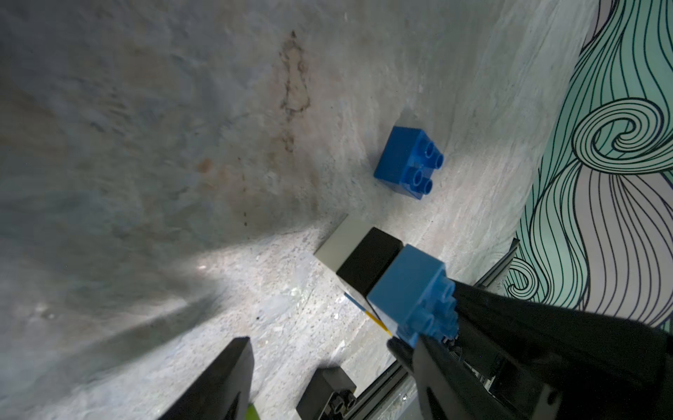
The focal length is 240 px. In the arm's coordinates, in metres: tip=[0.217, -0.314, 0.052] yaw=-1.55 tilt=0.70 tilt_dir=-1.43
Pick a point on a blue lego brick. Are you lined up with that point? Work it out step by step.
Blue lego brick: at (410, 159)
Where the gripper would land if it went straight down: (280, 290)
Gap right in the image ≈ 0.075 m
Gap up in the image ≈ 0.058 m
Image right, in the arm's axes = (cos(yaw), sin(yaw)) = (cos(-1.55), sin(-1.55)) = (0.021, -1.000)
Image up, in the arm's axes = (-sin(yaw), cos(yaw)) = (1.000, 0.021)
Move = gap right × image right + gap up × image up = 0.075 × (0.021, -1.000) + 0.058 × (1.000, 0.021) = (0.060, -0.074) m
New position = tip + move = (0.217, -0.314) + (0.060, -0.074) = (0.277, -0.388) m
Length of the move = √(0.060² + (-0.074)²) = 0.095 m
Lined up (within 0.02 m)? 0.095 ≥ 0.02, so no
